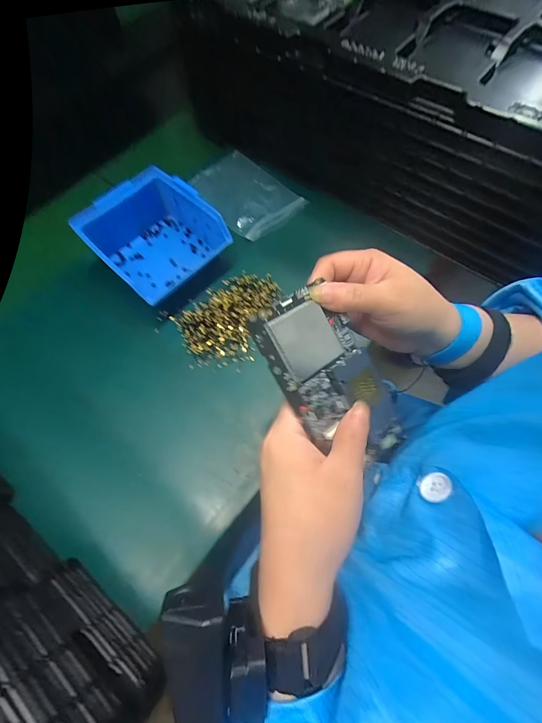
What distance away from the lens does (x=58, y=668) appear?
19.2 cm

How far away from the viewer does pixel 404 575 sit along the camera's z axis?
6.55 inches

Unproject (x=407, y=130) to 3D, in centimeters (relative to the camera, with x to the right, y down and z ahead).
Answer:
(13.4, -22.6, 30.3)

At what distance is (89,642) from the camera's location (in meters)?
0.22

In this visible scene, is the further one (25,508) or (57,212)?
(57,212)

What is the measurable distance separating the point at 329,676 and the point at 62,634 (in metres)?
0.18

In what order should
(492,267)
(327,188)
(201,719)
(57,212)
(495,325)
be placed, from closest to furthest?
(201,719) → (495,325) → (492,267) → (327,188) → (57,212)

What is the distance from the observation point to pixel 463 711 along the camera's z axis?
0.377 ft

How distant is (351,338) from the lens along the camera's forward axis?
0.699 feet

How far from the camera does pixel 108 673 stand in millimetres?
209

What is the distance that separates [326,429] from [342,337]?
2.46 inches

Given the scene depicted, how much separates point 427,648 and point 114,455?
0.902 ft

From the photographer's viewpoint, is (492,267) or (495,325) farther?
(492,267)

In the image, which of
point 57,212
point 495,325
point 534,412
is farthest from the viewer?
point 57,212

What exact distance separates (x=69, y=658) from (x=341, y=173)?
20.61 inches

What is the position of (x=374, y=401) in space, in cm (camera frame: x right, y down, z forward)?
(7.2, 2.8, 21.5)

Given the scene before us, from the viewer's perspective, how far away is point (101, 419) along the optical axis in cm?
31.2

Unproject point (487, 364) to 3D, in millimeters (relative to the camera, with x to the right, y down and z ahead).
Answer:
(173, 2, 248)

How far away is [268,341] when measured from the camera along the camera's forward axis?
0.620 ft

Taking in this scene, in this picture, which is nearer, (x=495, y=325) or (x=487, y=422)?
(x=487, y=422)

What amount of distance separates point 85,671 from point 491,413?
0.32m

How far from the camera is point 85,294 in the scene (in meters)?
0.37
